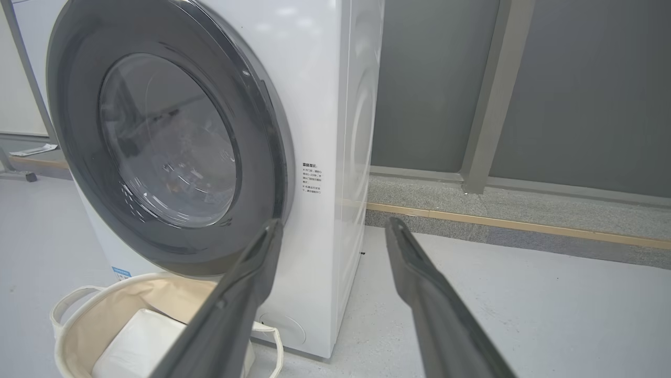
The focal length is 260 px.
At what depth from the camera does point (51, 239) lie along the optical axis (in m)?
1.01

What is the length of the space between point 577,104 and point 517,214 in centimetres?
53.5

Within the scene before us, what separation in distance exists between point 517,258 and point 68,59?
1.35 metres

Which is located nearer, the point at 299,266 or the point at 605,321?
the point at 299,266

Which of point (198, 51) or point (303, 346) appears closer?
point (198, 51)

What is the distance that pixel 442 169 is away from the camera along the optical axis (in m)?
1.29

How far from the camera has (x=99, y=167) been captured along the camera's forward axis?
0.50 meters

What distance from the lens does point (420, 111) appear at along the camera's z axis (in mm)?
1203

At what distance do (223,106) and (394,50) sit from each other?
998 mm

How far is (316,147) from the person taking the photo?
0.38m

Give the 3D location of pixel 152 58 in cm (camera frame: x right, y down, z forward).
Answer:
(-27.7, -19.7, 38.3)

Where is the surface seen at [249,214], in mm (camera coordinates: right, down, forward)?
(-141, 45, 427)

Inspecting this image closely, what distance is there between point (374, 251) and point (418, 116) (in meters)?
0.68

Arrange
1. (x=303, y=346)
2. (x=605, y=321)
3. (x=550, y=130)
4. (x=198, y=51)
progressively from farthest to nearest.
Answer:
(x=550, y=130) > (x=605, y=321) > (x=303, y=346) > (x=198, y=51)

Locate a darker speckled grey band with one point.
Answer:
(538, 240)

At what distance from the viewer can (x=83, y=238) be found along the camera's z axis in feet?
3.37

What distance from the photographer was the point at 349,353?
61.5 cm

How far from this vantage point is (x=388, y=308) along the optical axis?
29.27 inches

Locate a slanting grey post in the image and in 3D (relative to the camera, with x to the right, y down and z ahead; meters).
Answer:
(489, 105), at (0.643, -0.340, 1.054)
